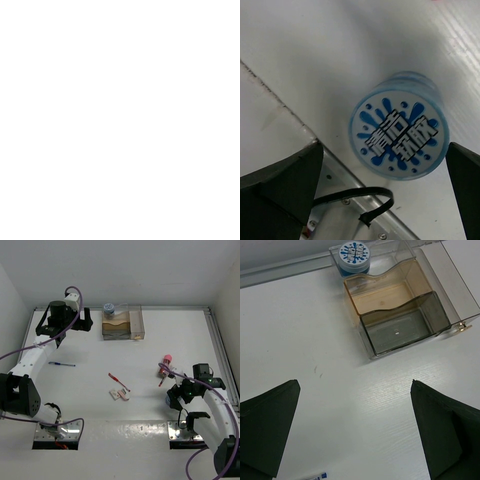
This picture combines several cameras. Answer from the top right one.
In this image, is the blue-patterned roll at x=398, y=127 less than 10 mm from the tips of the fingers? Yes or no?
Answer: no
